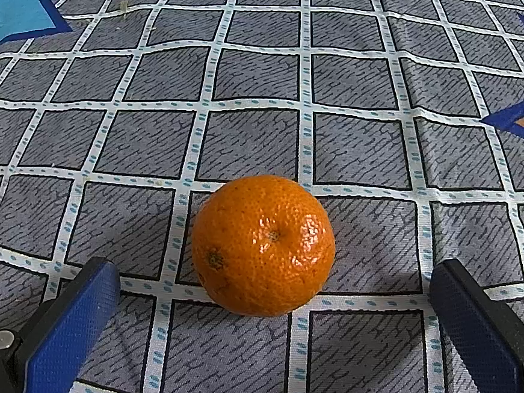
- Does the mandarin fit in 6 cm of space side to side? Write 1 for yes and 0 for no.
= 1
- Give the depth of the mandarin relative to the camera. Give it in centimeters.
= 8.8
